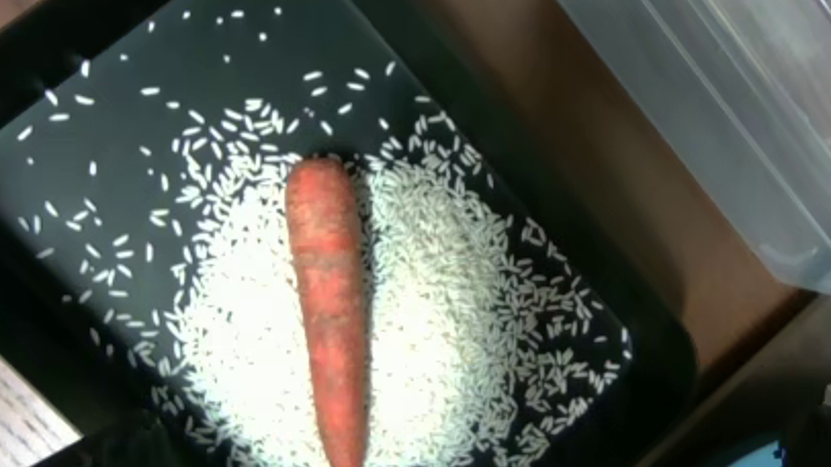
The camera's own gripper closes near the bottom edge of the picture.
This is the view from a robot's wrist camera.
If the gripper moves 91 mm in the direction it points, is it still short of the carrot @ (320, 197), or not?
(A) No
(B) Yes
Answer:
(B)
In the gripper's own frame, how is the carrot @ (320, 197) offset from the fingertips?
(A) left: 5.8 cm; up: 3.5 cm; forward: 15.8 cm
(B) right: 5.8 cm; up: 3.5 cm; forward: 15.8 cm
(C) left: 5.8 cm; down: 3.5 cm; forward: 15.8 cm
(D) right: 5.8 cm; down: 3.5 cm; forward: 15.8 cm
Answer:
(C)
